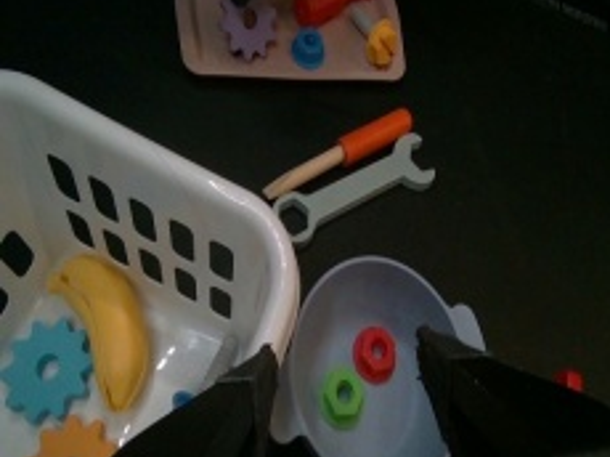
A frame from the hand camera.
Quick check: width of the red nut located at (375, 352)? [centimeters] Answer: 3 cm wide.
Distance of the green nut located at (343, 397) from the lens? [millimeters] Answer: That's 301 mm.
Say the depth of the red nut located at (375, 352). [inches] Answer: The camera is 12 in from the red nut located at (375, 352).
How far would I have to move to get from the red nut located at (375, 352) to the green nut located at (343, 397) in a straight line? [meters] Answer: Looks like 0.04 m.
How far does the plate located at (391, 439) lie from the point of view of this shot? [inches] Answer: The depth is 12 in.
